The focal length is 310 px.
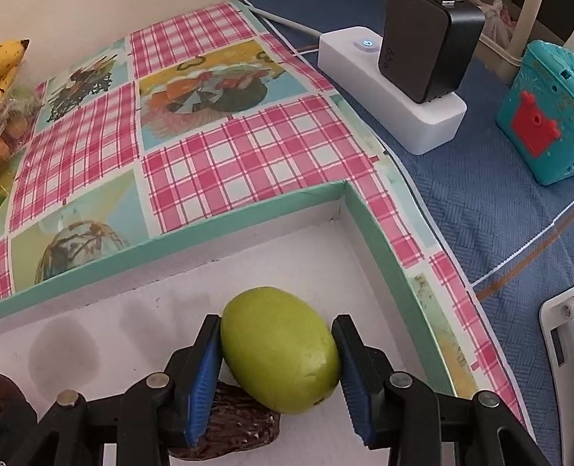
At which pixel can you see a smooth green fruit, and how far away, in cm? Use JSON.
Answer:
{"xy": [279, 356], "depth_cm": 8.9}

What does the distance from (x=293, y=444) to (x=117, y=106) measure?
25.9cm

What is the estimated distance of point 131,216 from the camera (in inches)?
6.06

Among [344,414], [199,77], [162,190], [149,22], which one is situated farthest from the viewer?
[149,22]

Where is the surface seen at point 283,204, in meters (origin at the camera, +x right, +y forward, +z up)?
(-0.001, 0.128, 0.012)

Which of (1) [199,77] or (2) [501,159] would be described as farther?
(1) [199,77]

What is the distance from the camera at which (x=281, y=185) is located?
0.514ft

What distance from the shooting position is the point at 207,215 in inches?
6.07

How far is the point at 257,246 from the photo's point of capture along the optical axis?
0.474 feet

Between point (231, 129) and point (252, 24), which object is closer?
point (231, 129)

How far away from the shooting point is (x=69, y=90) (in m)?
0.236

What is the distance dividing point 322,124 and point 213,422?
0.160 m

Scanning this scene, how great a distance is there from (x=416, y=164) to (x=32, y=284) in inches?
9.65

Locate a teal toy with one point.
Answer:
(559, 112)

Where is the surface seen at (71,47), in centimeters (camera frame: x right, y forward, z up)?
(-25.3, 24.7, 22.7)

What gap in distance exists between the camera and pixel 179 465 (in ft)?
0.329

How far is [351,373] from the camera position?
85mm

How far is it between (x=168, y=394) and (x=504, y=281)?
0.529 feet

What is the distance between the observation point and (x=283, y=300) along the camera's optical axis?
0.103m
